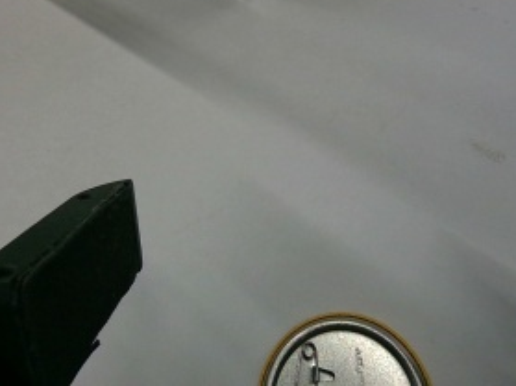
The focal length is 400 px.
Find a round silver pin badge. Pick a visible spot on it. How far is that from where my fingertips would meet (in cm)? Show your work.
Where the fingertips would meet: pixel (327, 187), depth ~ 11.2 cm
Round silver pin badge: pixel (341, 351), depth ~ 10.6 cm
Ahead = object depth - fingertip depth = 10.6 - 11.2 = -0.6 cm
Right of the fingertips ~ 0.3 cm
Down from the fingertips ~ 4.3 cm
Straight-line distance = sqrt(ahead**2 + right**2 + down**2) = sqrt((-0.6)**2 + 0.3**2 + 4.3**2) = 4.4 cm
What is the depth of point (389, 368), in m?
0.102
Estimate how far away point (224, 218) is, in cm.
13.3
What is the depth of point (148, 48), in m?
0.187
